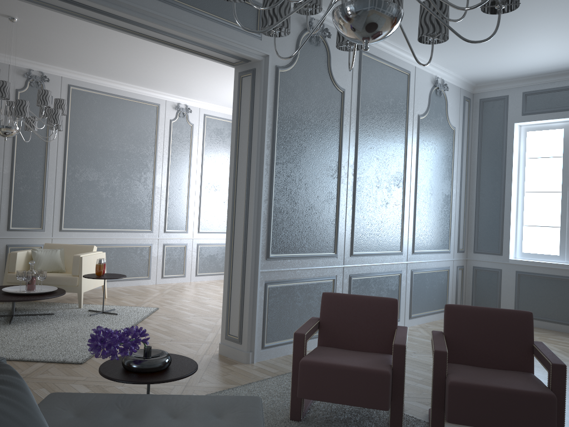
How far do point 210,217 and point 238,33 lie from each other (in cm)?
462

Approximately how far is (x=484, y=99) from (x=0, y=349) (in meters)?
5.49

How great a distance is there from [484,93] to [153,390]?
4.96m

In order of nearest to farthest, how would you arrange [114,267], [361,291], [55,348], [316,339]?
[55,348] → [316,339] → [361,291] → [114,267]

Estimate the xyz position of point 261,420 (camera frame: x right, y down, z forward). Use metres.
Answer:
(-0.08, 0.74, 1.68)

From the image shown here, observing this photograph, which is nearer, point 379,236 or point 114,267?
point 379,236

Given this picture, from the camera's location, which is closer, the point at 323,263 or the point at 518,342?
the point at 518,342

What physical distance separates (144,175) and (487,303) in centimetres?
475

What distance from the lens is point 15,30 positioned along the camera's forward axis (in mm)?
4789

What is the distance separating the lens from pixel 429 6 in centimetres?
189

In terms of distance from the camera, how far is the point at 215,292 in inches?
262

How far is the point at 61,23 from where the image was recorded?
4.55 m

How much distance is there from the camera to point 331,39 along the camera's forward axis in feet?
13.4

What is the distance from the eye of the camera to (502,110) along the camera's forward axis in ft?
18.7

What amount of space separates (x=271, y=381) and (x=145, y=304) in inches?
111

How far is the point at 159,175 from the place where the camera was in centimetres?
708

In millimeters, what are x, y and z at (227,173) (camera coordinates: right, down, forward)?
(-919, -502, 7947)

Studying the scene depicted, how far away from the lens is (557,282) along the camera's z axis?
5209 mm

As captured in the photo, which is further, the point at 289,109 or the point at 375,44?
the point at 375,44

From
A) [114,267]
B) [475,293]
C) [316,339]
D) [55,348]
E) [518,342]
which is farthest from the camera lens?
[114,267]

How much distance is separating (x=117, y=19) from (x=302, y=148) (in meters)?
1.62

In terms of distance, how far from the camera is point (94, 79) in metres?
6.37

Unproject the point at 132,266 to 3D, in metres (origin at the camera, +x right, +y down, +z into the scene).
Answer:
(-2.10, 0.85, 6.81)
